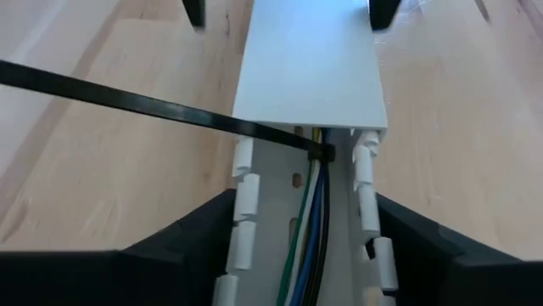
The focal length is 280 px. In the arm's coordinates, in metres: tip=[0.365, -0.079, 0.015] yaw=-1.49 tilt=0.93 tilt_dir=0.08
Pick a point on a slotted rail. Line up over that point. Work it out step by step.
Slotted rail: pixel (269, 212)
Going straight down, the gripper lands at: (296, 218)
Offset right in the picture ≈ -0.013 m
Offset up in the picture ≈ 0.005 m
Picture right, in the arm's axes = (cos(yaw), sin(yaw)) = (cos(-1.49), sin(-1.49)) = (0.081, -0.997)
Picture up, in the arm's axes = (-sin(yaw), cos(yaw)) = (0.997, 0.081)
Move = offset right × picture right + offset up × picture up = -0.013 × (0.081, -0.997) + 0.005 × (0.997, 0.081) = (0.004, 0.013) m
Goal = tip + move = (0.365, -0.079) + (0.004, 0.013) = (0.369, -0.066) m
Length of the move = √(0.004² + 0.013²) = 0.014 m
Already lined up (within 0.02 m)? 0.014 < 0.02, so yes
